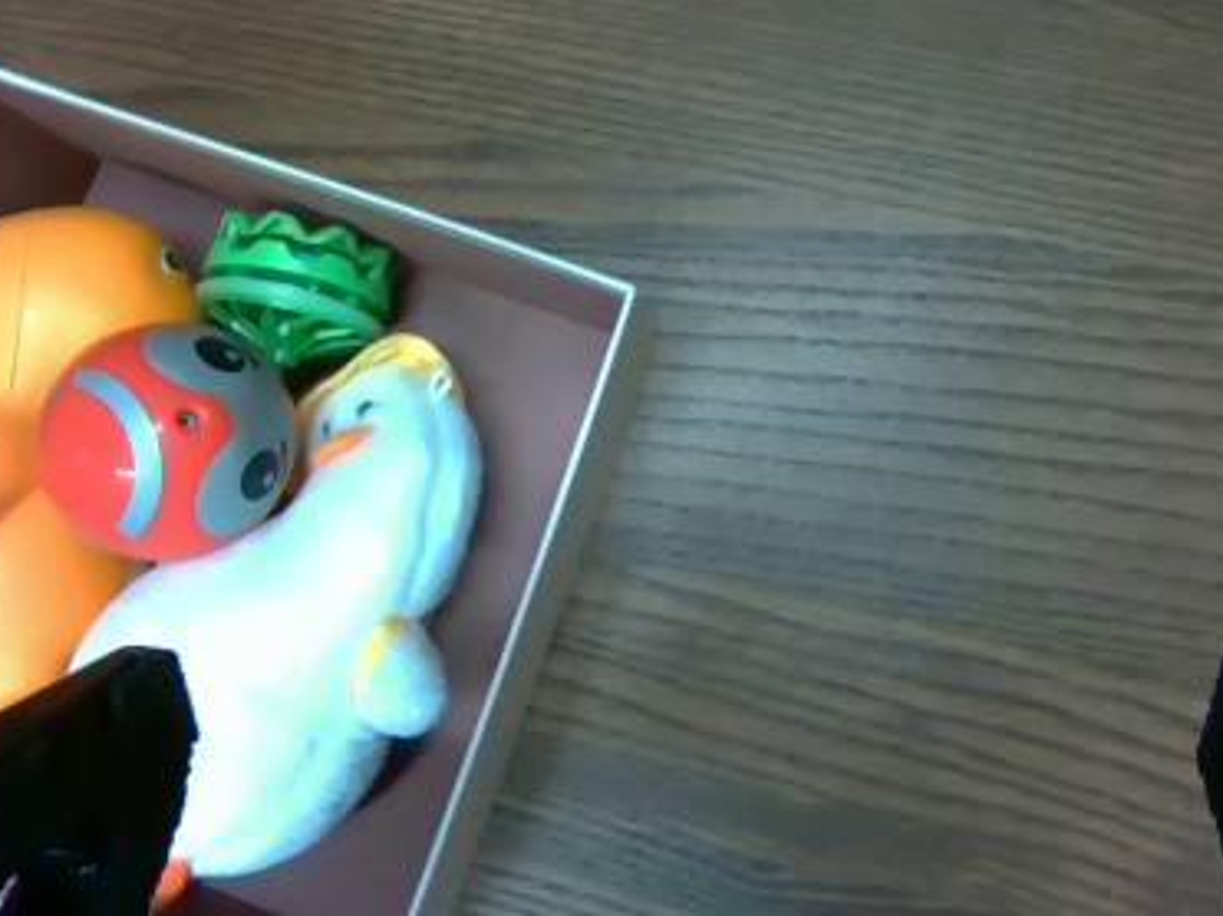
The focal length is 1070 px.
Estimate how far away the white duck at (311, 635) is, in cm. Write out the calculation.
Physical span ≈ 6.3 cm
Opposite edges: (221, 551), (415, 734)
Span in the image = √((415 - 221)² + (734 - 551)²) = 267 px
Distance = focal length × physical span / span in the image = 1070 × 6.3 / 267 = 25.2 cm
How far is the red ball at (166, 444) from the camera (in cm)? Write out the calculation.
Physical span ≈ 5.4 cm
Opposite edges: (166, 324), (166, 558)
Span in the image = 558 - 324 = 234 px
Distance = focal length × physical span / span in the image = 1070 × 5.4 / 234 = 24.7 cm
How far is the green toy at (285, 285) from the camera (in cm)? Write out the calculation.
Physical span ≈ 4.8 cm
Opposite edges: (209, 253), (382, 326)
Span in the image = √((382 - 209)² + (326 - 253)²) = 188 px
Distance = focal length × physical span / span in the image = 1070 × 4.8 / 188 = 27.3 cm
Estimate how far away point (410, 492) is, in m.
0.26
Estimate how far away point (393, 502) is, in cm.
26.1
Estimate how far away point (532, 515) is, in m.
0.32
